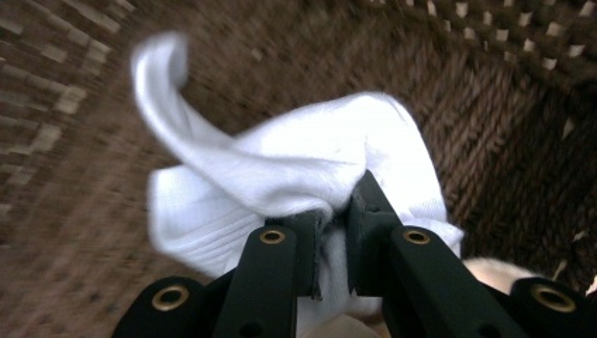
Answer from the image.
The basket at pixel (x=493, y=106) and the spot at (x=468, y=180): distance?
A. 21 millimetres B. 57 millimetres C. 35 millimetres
C.
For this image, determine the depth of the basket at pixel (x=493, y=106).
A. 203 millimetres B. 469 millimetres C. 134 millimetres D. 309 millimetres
C.
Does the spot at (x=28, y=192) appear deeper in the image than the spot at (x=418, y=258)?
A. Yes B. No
A.
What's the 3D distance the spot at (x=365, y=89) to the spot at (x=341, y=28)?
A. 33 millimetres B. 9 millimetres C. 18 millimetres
A.
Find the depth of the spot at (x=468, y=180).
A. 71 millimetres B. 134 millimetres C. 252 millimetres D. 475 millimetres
B.
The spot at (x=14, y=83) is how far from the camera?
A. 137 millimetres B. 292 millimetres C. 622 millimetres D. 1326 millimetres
A.
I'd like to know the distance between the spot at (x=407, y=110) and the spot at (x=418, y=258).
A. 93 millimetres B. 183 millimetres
A.
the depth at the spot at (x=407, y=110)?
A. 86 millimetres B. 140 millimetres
B.
